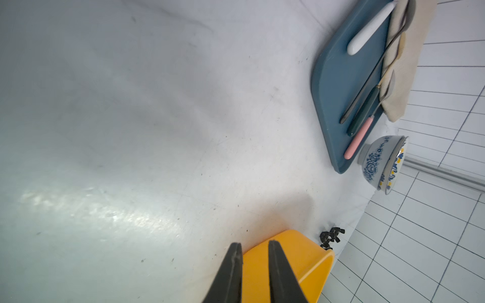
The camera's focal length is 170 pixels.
**Estimate the straight-line distance from the gripper tips to the patterned bowl at x=381, y=162. A rough figure will do.**
34cm

**Are the gripper fingertips closer than 9.8cm to the dark-blue tray at x=338, y=86?**
No

**To center the box at x=302, y=259 on the gripper's axis, what sideways and vertical motion is required? A rough figure will do.**
Right by 7cm, down by 11cm

**Is the box at x=302, y=259 still farther away than 3cm along the line the tool tip is pointing?**
Yes

